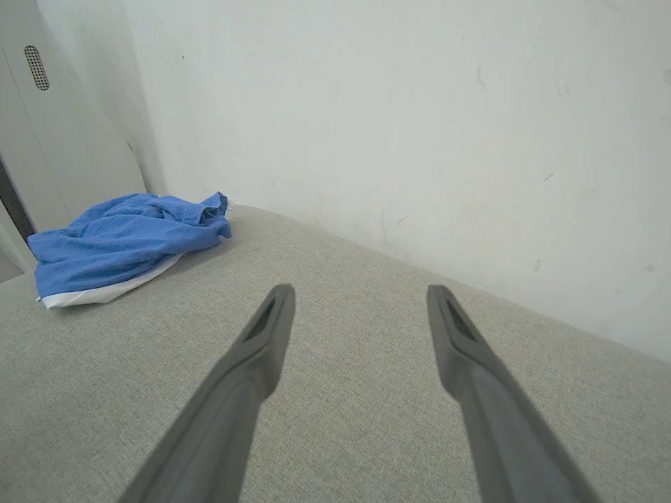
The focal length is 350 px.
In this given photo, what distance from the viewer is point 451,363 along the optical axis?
83 mm

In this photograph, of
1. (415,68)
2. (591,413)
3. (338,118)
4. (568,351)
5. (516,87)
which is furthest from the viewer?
(338,118)

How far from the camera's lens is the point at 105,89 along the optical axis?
1.072 metres

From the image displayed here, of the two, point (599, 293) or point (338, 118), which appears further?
point (338, 118)

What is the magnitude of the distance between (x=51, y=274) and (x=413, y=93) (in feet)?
1.646

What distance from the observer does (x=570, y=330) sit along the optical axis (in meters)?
0.339

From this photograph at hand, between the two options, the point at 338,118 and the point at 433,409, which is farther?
the point at 338,118

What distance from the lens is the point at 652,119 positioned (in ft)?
1.139

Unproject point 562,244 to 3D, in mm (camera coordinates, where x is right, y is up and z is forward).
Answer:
(315, 10, 451)

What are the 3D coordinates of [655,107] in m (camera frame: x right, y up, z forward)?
(0.345, 0.158, 0.342)

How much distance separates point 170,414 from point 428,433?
0.183 meters

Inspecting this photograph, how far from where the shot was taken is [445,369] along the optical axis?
0.085 metres

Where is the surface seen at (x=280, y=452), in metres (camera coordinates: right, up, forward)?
(-0.036, -0.130, 0.216)

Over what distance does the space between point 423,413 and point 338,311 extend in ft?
0.444

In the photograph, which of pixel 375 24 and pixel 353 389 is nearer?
pixel 353 389

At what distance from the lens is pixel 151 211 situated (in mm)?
464

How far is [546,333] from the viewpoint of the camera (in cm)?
32.9

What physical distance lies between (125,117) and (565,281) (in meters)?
1.198

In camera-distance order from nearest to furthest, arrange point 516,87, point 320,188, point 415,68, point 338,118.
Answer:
point 516,87, point 415,68, point 338,118, point 320,188

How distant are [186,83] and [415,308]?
0.768m

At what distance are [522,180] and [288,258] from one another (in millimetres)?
333

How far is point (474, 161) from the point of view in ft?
1.599

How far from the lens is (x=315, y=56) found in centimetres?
59.0
